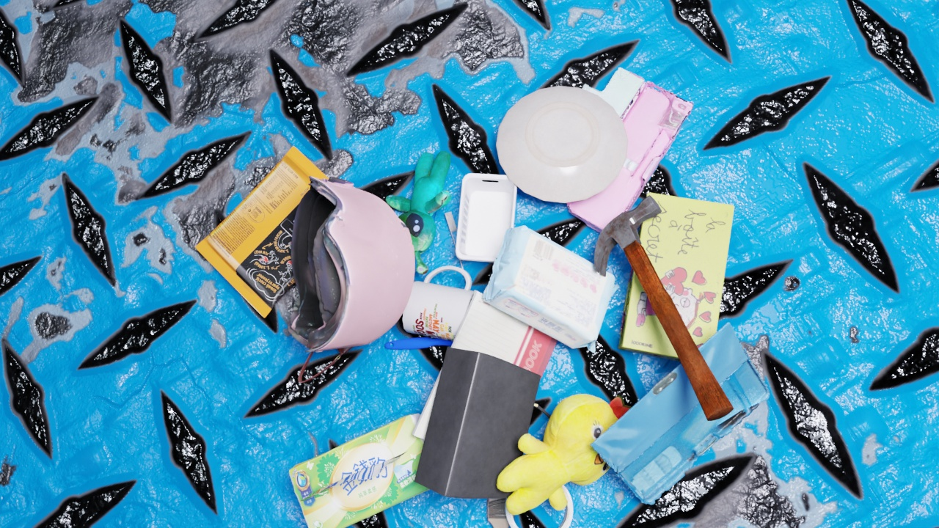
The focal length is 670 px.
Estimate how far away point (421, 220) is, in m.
0.96
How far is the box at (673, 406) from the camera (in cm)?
87.0
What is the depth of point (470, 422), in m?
0.86
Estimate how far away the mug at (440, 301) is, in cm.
96.0
